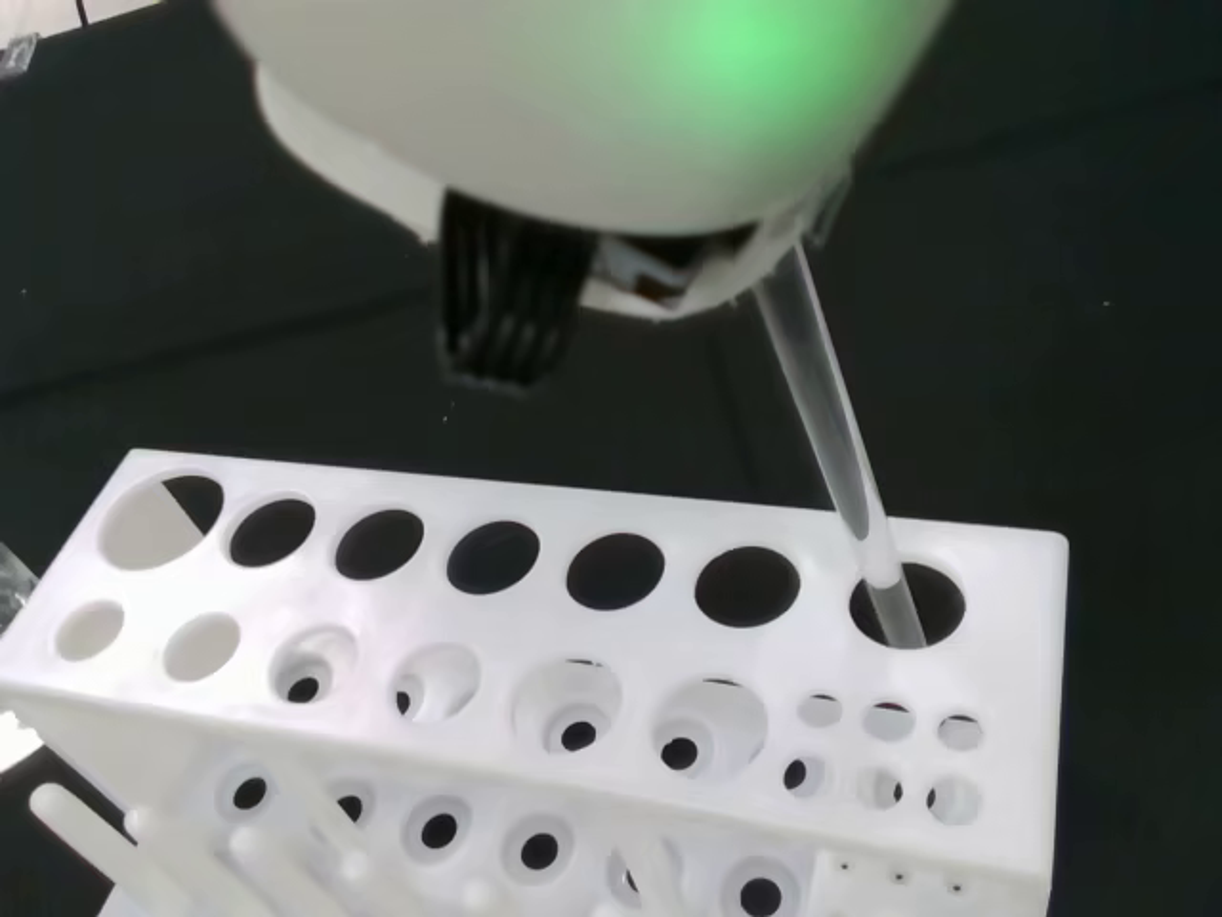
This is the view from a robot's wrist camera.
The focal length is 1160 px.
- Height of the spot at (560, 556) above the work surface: 3 in
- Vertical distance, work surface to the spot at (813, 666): 3 in
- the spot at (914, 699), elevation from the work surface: 3 in
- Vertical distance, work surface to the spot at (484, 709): 3 in
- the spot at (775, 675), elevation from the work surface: 3 in
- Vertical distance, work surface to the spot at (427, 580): 3 in
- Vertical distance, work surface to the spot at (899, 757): 3 in
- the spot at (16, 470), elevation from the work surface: 0 in
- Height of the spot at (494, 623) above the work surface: 3 in
